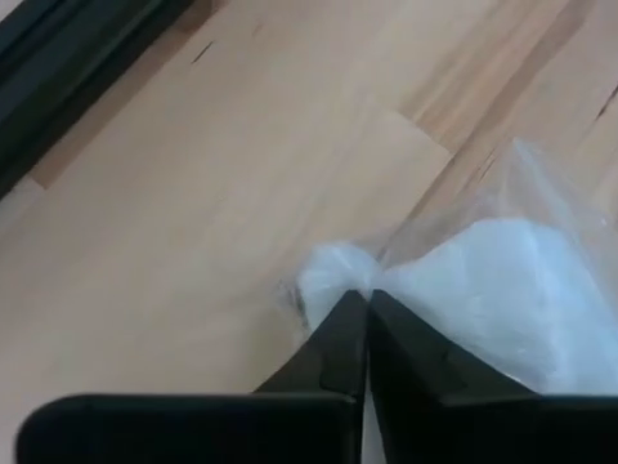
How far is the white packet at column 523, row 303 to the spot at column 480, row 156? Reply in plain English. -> The distance separating the white packet at column 523, row 303 and the spot at column 480, row 156 is roughly 45 mm.
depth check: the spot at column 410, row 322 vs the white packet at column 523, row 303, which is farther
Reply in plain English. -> Comparing the spot at column 410, row 322 with the white packet at column 523, row 303, the object at greater depth is the white packet at column 523, row 303.
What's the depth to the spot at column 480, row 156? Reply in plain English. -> Relative to the camera, the spot at column 480, row 156 sits at a depth of 125 mm.
